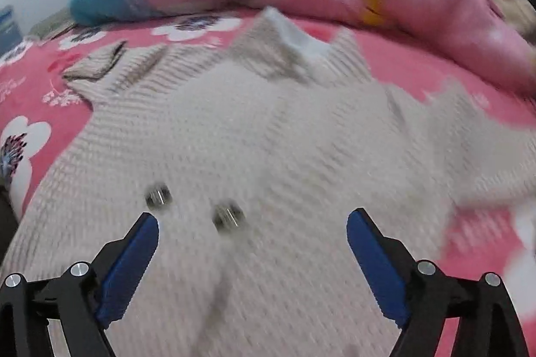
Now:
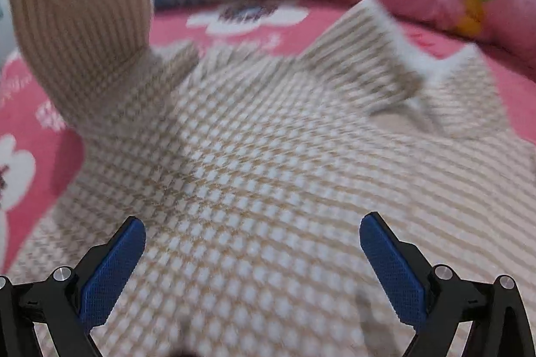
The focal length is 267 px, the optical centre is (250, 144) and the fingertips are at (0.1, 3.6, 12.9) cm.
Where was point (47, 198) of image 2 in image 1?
[61, 146]
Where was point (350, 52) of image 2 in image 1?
[259, 43]
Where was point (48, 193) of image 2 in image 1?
[62, 143]
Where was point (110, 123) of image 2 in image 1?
[111, 93]
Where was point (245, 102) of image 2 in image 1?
[192, 78]
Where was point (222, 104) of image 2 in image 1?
[177, 79]
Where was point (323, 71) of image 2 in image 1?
[243, 57]
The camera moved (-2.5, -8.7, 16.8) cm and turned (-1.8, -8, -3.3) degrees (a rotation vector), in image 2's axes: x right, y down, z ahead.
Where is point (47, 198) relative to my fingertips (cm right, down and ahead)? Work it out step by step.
In image 1: (61, 146)
Lens distortion: too large to triangulate
Depth by eye ≈ 21.9 cm
Right of the camera ≈ -21.7 cm
Down from the camera ≈ 5.7 cm
From the fingertips = (right, down, depth) − fingertips = (-21.7, 5.7, 21.9) − (0.1, 3.6, 12.9) = (-21.8, 2.1, 9.0) cm
Is that point where the fingertips would close? no
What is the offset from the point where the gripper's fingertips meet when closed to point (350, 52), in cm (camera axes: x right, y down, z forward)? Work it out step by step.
In image 1: (259, 43)
Lens distortion: too large to triangulate
Depth by eye ≈ 27.6 cm
Right of the camera ≈ 11.4 cm
Down from the camera ≈ -10.5 cm
From the fingertips = (right, down, depth) − fingertips = (11.4, -10.5, 27.6) − (0.1, 3.6, 12.9) = (11.3, -14.1, 14.7) cm
Is that point where the fingertips would close? no
